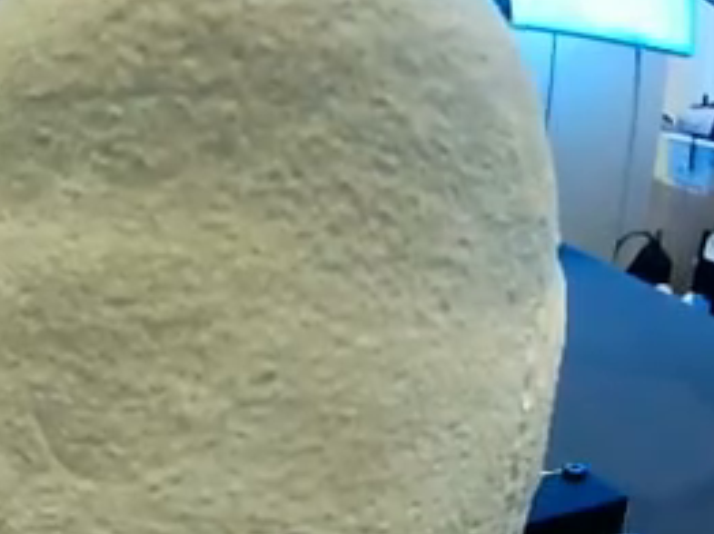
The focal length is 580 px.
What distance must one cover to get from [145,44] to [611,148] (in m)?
2.682

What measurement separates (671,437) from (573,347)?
0.089 meters

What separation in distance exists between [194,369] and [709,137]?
3115 mm

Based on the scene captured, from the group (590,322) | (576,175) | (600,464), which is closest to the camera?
(600,464)

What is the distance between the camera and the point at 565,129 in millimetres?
2441

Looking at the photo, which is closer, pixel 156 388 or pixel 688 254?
pixel 156 388

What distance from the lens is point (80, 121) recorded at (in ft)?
0.136

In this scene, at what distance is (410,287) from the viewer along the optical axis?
4.8cm

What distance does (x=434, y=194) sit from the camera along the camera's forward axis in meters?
0.049

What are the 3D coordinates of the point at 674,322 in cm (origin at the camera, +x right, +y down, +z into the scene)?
(21.6, 4.0, 34.5)

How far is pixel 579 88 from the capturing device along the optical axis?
2378mm

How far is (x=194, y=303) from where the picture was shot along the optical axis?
0.043 meters

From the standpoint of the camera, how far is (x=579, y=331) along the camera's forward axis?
1.032ft

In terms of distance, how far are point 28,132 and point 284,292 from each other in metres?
0.025

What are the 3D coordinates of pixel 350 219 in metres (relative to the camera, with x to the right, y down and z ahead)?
(-0.001, -0.004, 0.047)

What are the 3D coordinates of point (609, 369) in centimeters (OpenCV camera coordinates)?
(12.8, 5.2, 26.7)

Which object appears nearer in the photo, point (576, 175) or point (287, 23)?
point (287, 23)

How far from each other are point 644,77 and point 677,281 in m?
1.035

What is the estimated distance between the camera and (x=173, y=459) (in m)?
0.042

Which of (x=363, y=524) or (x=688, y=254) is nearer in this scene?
(x=363, y=524)

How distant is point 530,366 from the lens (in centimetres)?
5.5

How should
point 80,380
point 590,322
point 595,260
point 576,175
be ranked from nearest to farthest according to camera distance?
1. point 80,380
2. point 590,322
3. point 595,260
4. point 576,175
